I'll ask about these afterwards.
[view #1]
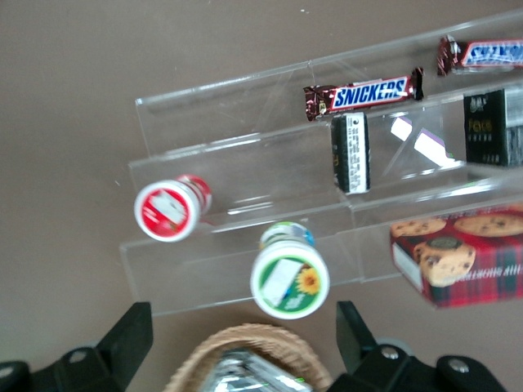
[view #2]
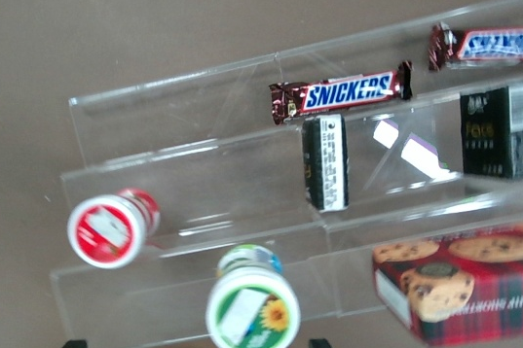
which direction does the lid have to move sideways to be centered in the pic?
right
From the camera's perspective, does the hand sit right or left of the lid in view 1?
right
